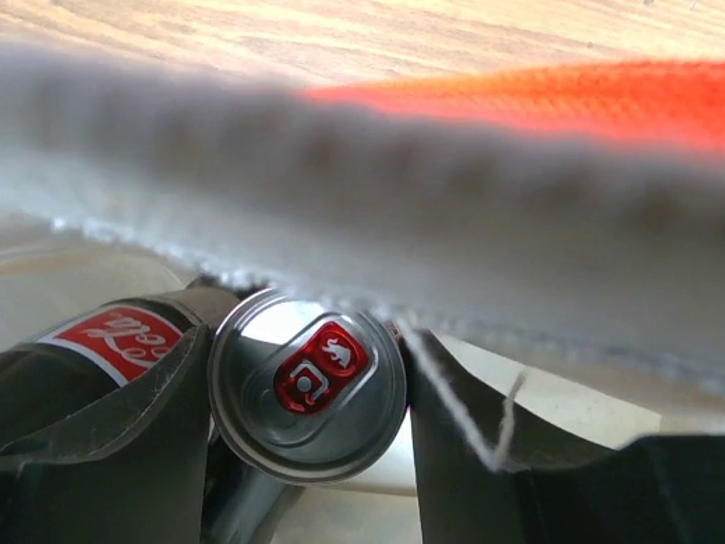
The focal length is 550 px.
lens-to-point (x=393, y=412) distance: 135 mm
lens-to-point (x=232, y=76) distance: 264 mm
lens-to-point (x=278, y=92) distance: 261 mm
